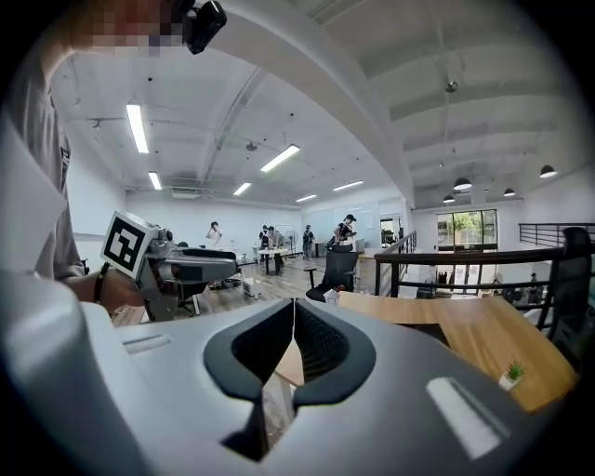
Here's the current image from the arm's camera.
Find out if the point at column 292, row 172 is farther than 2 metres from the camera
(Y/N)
Y
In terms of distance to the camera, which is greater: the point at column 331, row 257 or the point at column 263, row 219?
point at column 263, row 219
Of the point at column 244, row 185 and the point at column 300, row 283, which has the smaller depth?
point at column 300, row 283
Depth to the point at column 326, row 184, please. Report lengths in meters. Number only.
6.34
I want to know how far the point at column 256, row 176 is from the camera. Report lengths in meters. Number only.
5.25
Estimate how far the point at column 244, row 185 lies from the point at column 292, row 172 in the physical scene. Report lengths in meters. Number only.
2.12
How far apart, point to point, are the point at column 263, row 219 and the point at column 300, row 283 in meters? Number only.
3.84
